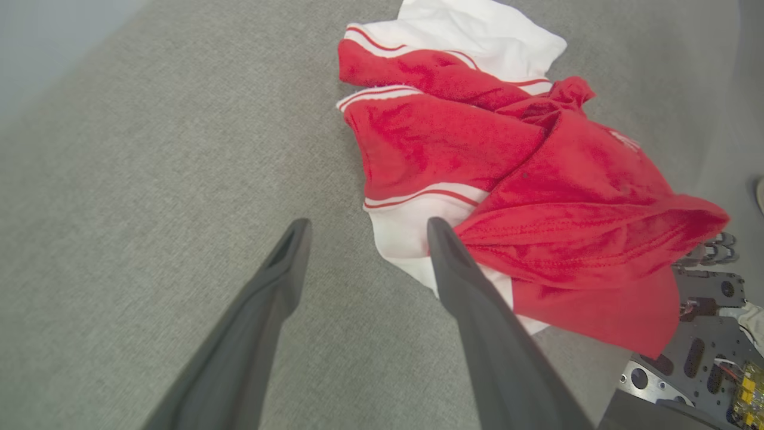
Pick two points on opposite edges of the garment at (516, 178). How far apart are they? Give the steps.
Physical span ≈ 24.5 cm
Edges: (339, 66), (674, 278)
Span in pixels = √((674 − 339)² + (278 − 66)²) = 396 px
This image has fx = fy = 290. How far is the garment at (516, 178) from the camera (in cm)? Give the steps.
Distance = focal length × physical span ÷ span in pixels = 290 × 24.5 ÷ 396 = 17.9 cm
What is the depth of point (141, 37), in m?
0.240
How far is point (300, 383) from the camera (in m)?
0.167
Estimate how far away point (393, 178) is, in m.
0.172
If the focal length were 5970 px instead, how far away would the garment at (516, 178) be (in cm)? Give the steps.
Distance = focal length × physical span ÷ span in pixels = 5970 × 24.5 ÷ 396 = 369.4 cm
